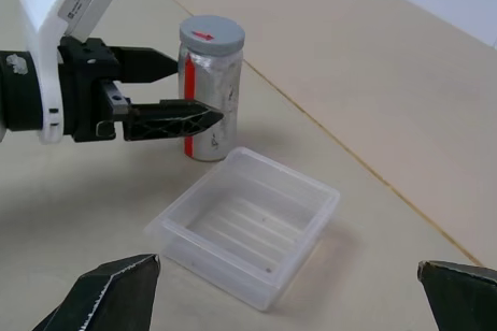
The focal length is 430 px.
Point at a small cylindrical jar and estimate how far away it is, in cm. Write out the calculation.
Pixel: (211, 53)
Opposite edges: (207, 160), (213, 16)
Size in the image = sqrt((213 - 207)^2 + (160 - 16)^2) = 144 px
True size ≈ 11.5 cm
Distance = focal length * true size / size in the image = 430 * 11.5 / 144 = 34.3 cm
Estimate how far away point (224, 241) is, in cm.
31.0
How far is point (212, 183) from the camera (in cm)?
33.2
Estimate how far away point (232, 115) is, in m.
0.36
